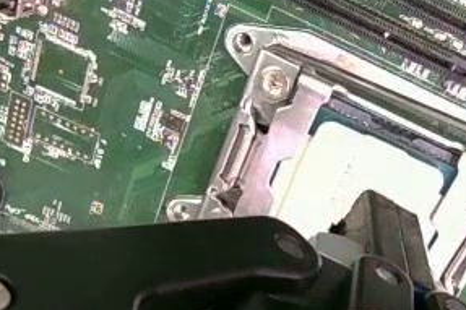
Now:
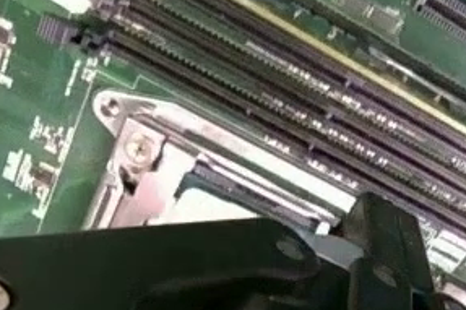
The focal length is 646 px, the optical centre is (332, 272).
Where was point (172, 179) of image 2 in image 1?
[307, 115]
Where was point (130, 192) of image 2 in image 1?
[263, 133]
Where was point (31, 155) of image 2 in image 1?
[162, 101]
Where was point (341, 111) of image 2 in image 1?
out of view
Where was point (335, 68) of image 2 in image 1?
out of view
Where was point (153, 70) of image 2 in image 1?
out of view
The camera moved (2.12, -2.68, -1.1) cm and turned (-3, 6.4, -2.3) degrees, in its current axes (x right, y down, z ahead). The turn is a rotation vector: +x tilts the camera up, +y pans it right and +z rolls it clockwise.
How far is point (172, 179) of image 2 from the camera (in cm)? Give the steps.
Same point in image 1: (307, 115)
Lens distortion: small
Without the rotation = (307, 115) rotated by (3, -6.4, 2.3) degrees = (240, 74)
Parallax in y = 74 - 179 = -105 px
Pixels from centre = 74 - 272 = -198 px
Depth = (focal length * move down - pixels from centre * move ahead) / parallax = (646 * (-2.68) - (-198) * (-1.1)) / (-105) = (-1731.28 - 217.8) / (-105) = -1949.08 / (-105) = 18.6 cm
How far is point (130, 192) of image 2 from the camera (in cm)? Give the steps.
Same point in image 1: (263, 133)
Lens distortion: small
Without the rotation = (263, 133) rotated by (3, -6.4, 2.3) degrees = (194, 90)
Parallax in y = 90 - 192 = -102 px
Pixels from centre = 90 - 272 = -182 px
Depth = (focal length * move down - pixels from centre * move ahead) / parallax = (646 * (-2.68) - (-182) * (-1.1)) / (-102) = (-1731.28 - 200.2) / (-102) = -1931.48 / (-102) = 18.9 cm
